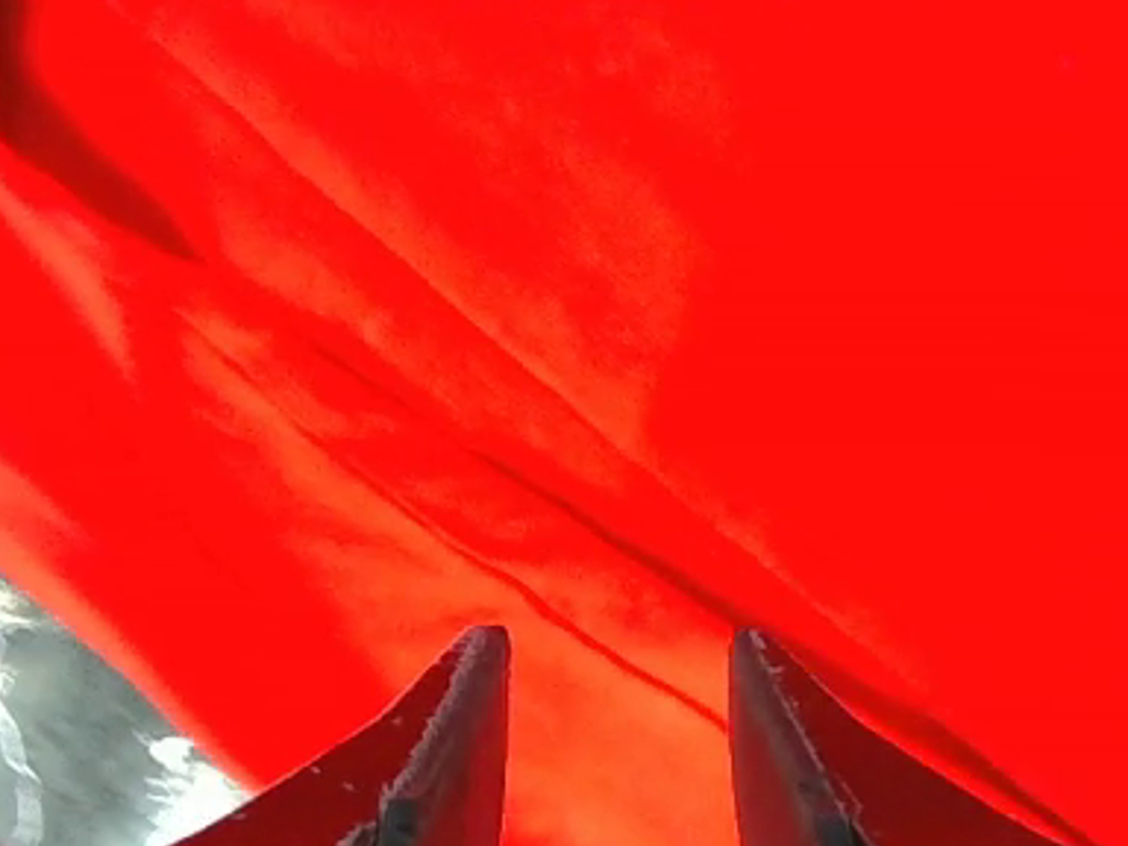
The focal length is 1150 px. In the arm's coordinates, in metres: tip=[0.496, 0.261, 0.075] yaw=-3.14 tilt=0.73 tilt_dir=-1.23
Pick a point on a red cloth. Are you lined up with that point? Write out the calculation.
Red cloth: at (953, 233)
Where the gripper would land if lowered vertically: (714, 543)
Error right in the image ≈ 0.039 m
Error up in the image ≈ 0.053 m
Image right, in the arm's axes = (cos(yaw), sin(yaw)) = (cos(-3.14), sin(-3.14)) = (-1.000, -0.002)
Image up, in the arm's axes = (-sin(yaw), cos(yaw)) = (0.002, -1.000)
Move = error right × image right + error up × image up = 0.039 × (-1.000, -0.002) + 0.053 × (0.002, -1.000) = (-0.039, -0.053) m
Goal = tip + move = (0.496, 0.261) + (-0.039, -0.053) = (0.457, 0.208) m
Length of the move = √((-0.039)² + (-0.053)²) = 0.066 m
Lined up (within 0.02 m)? 0.066 ≥ 0.02, so no
